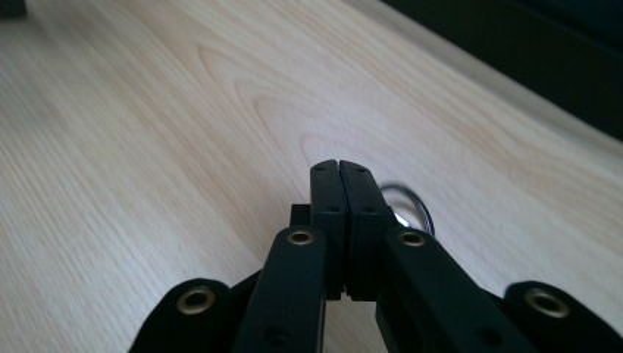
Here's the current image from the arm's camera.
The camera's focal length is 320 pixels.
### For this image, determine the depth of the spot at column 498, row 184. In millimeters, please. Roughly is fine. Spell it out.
One hundred twenty-three millimetres

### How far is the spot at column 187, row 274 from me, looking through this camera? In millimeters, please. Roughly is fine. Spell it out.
One hundred nine millimetres

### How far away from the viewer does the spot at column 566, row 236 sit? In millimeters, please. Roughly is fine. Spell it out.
One hundred thirteen millimetres

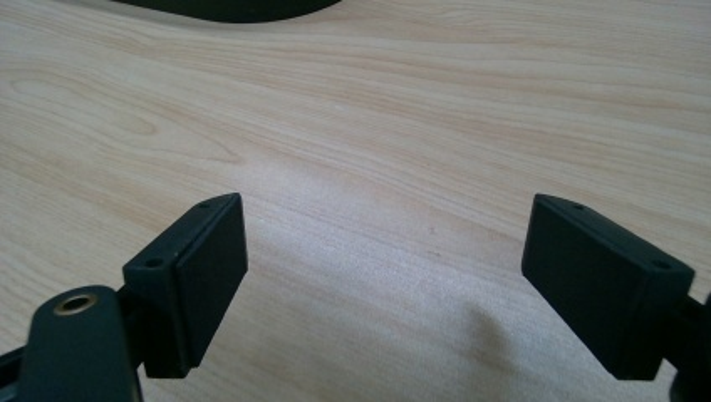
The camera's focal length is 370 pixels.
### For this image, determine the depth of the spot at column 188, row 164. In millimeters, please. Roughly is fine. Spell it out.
One hundred fifty-five millimetres

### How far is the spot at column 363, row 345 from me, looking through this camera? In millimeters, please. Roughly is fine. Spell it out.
One hundred eight millimetres

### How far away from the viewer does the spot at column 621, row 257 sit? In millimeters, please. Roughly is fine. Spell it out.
Sixty-six millimetres

